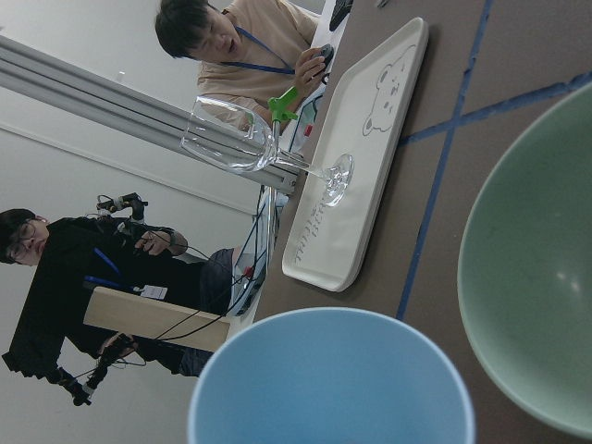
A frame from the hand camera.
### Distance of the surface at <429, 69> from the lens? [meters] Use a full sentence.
The surface at <429, 69> lies at roughly 0.426 metres from the camera.

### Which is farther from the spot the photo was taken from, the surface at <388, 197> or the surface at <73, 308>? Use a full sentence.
Of the two, the surface at <388, 197> and the surface at <73, 308>, the farther is the surface at <73, 308>.

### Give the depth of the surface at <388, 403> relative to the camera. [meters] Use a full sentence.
The distance between the lens and the surface at <388, 403> is 0.178 metres.

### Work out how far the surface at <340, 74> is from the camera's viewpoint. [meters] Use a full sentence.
From the lens, the surface at <340, 74> is about 0.698 metres away.

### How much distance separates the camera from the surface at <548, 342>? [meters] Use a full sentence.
From the lens, the surface at <548, 342> is about 0.188 metres away.

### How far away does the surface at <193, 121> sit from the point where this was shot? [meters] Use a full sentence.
The distance from the camera to the surface at <193, 121> comes out to 0.472 metres.

